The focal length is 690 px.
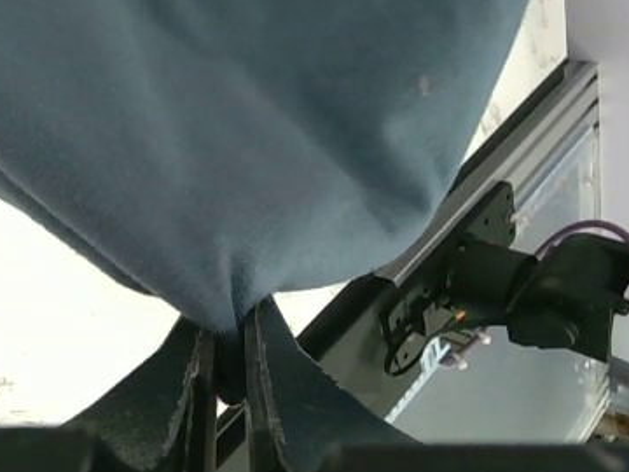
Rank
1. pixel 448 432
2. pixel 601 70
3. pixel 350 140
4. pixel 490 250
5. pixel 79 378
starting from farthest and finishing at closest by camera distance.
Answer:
1. pixel 601 70
2. pixel 448 432
3. pixel 490 250
4. pixel 79 378
5. pixel 350 140

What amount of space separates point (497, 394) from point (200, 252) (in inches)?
27.36

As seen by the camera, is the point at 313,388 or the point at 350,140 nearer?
the point at 313,388

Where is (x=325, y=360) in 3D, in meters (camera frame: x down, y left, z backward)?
(0.092, -0.007, -0.510)

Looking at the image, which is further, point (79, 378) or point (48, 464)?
point (79, 378)

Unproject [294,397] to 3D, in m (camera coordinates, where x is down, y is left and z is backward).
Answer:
(0.021, 0.003, -0.089)

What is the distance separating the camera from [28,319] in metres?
0.316

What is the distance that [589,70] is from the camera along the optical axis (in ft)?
2.464

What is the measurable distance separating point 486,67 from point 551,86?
54.5 cm

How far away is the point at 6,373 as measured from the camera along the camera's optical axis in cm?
31.4

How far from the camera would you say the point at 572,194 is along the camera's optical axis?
0.796 m

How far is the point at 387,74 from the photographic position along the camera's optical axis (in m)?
0.193

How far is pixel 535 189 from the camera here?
2.342 ft

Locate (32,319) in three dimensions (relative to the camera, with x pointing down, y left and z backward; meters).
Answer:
(0.040, 0.136, -0.318)

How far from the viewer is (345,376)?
1.744 ft

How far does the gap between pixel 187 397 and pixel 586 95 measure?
75.2 cm

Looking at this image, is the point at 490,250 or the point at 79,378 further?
the point at 490,250

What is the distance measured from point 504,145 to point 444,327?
6.91 inches

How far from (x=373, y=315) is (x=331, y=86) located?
36.4 centimetres

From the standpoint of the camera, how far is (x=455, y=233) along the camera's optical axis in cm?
60.0

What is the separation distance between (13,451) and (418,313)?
0.556 metres

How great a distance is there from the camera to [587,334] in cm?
51.3

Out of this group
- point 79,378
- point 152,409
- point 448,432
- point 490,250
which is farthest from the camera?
point 448,432
